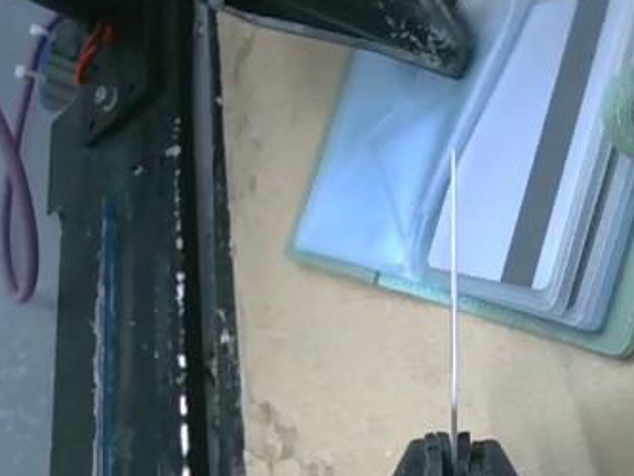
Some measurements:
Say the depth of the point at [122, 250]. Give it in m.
0.444 metres
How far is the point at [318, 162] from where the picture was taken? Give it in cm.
33.5 centimetres
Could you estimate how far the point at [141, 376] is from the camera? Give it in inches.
15.6 inches
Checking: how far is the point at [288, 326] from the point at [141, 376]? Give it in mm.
102 millimetres
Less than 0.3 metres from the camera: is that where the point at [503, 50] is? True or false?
True
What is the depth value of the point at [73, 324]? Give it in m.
0.458 metres
